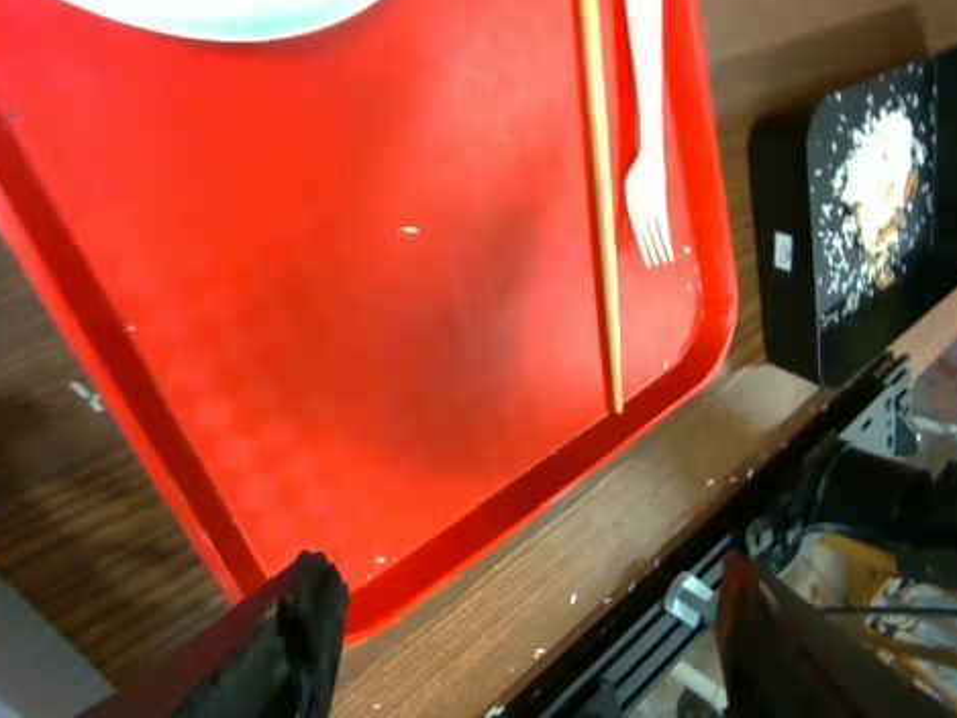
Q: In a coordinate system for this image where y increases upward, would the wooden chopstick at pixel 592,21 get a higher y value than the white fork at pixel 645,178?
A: yes
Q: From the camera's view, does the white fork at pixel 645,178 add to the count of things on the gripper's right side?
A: yes
